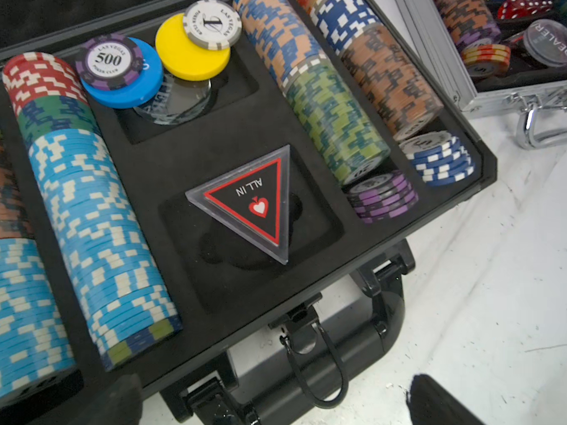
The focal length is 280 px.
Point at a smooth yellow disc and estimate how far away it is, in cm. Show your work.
Position in the image: (194, 63)
Endpoints: (158, 29), (217, 74)
Apparent size = √((217 − 158)² + (74 − 29)²) = 74 px
Real size ≈ 4.9 cm
Depth = focal length × real size / apparent size = 280 × 4.9 / 74 = 18.5 cm
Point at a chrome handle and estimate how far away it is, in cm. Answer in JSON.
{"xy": [532, 141], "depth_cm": 24.9}
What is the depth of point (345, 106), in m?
0.168
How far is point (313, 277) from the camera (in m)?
0.156
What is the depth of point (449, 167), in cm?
17.3
